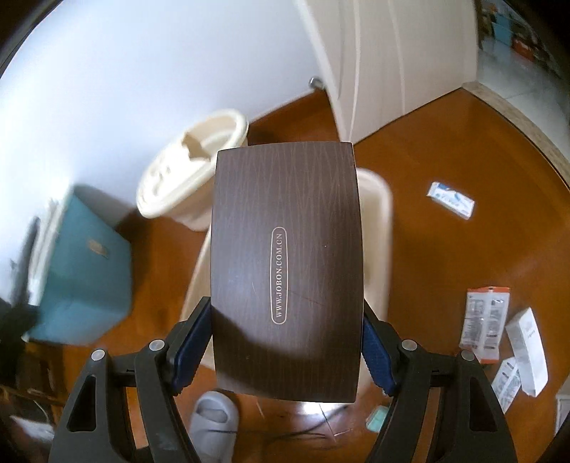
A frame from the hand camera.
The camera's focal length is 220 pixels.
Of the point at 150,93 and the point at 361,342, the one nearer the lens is the point at 361,342.
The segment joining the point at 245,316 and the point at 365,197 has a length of 17.7 centimetres.
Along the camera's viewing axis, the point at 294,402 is 36.1 centimetres out.
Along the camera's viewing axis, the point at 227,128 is 55.9 centimetres out.
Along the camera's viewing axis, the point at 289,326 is 9.6 centimetres out.
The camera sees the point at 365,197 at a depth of 21.6 centimetres.
